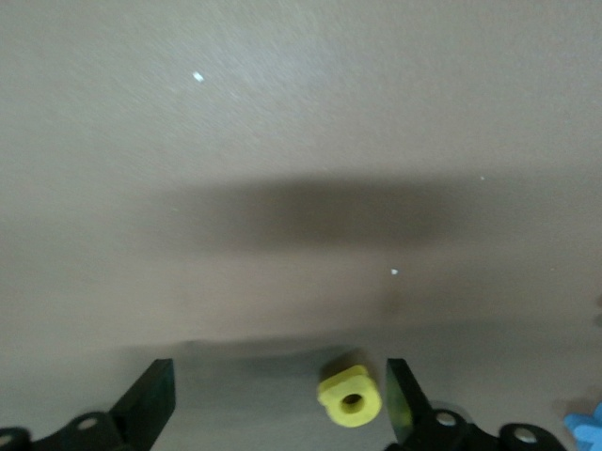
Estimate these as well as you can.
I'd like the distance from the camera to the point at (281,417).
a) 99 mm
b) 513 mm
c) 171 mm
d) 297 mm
c
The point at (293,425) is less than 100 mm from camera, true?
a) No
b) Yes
a
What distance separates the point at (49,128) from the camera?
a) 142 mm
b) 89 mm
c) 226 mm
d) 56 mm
a
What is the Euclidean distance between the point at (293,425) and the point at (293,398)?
15 mm
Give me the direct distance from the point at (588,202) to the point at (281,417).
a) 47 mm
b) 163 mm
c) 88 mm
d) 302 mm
b
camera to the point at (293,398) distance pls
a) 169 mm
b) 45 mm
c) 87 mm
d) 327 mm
a
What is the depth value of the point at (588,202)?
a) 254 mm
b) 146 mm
b
